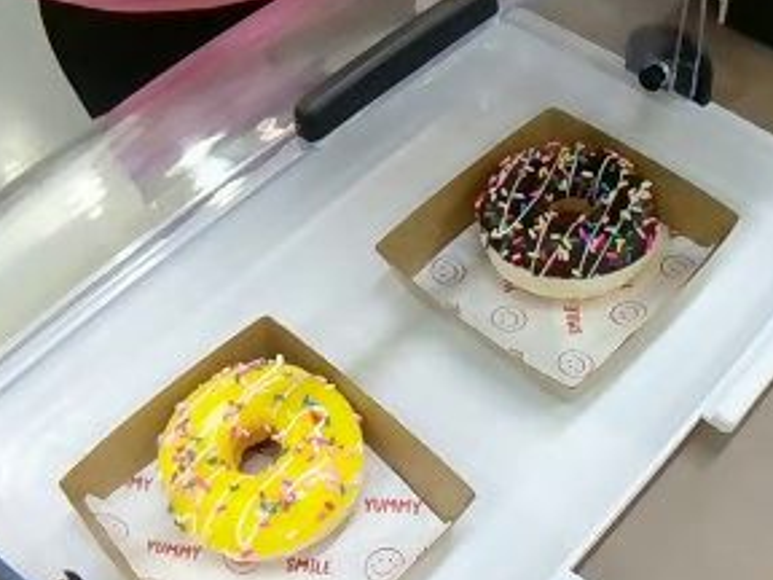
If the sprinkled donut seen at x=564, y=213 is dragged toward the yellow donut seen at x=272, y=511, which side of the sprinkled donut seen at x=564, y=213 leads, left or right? left
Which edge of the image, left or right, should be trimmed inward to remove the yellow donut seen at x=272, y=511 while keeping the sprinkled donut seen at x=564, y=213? left
